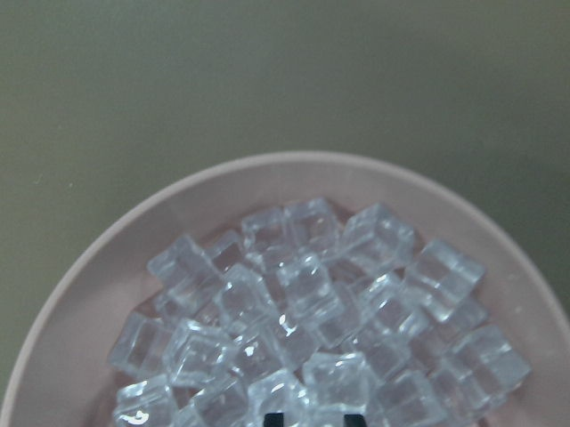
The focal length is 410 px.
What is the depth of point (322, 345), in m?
0.183
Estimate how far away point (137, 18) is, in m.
0.263
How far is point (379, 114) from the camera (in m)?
0.260
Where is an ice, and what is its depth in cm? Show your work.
Location: (442, 276)
Opposite edges: (420, 302), (459, 253)
Apparent size = √((459 − 420)² + (302 − 253)²) = 63 px
Real size ≈ 2.7 cm
Depth = focal length × real size / apparent size = 410 × 2.7 / 63 = 17.6 cm
